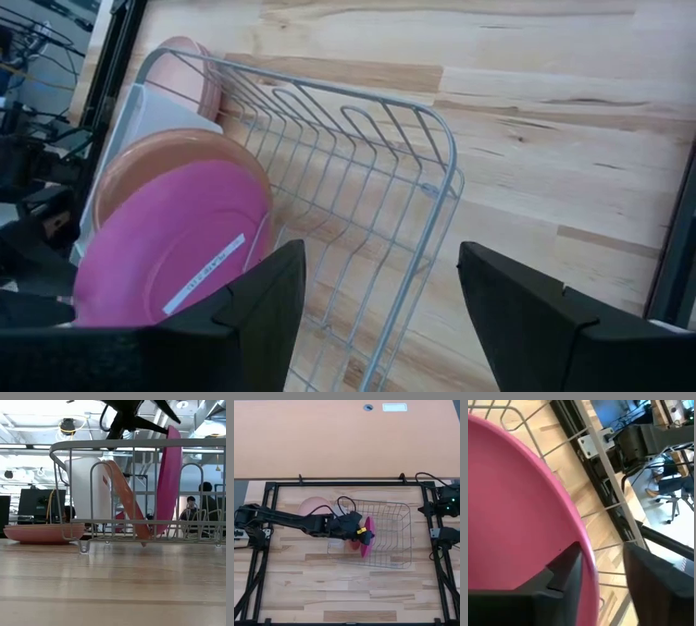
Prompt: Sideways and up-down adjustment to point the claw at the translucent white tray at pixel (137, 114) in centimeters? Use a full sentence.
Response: To aim the arm at the translucent white tray at pixel (137, 114), jog it 23.1 centimeters to the left and 1.0 centimeters up.

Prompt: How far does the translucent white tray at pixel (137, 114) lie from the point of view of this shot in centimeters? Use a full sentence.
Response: From where the picture was taken, the translucent white tray at pixel (137, 114) is about 35.6 centimeters away.

